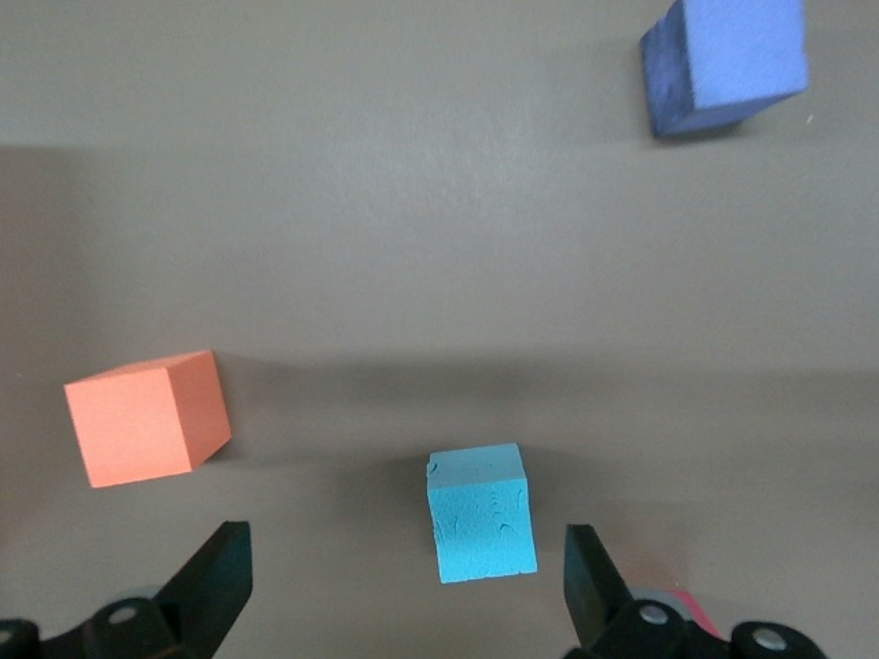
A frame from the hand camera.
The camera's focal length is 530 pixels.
Should someone behind the camera, looking the same way, grab the purple-indigo foam cube located at 725,62 with their left or right hand if they want to reach across their body?
left

If this photo were turned upside down, would the sky-blue cube located at 478,514 show up to the right or left of the purple-indigo foam cube located at 725,62?
right

Suppose the image were accidentally flipped horizontally. Would the sky-blue cube located at 478,514 then show up to the right or left of the orange cube located at 147,418?
left

If this photo were rotated a quarter turn anticlockwise, which part would the orange cube located at 147,418 end up in, top or bottom?
bottom

If the photo were a map with north at the top, would the purple-indigo foam cube located at 725,62 be north of the sky-blue cube located at 478,514?
yes

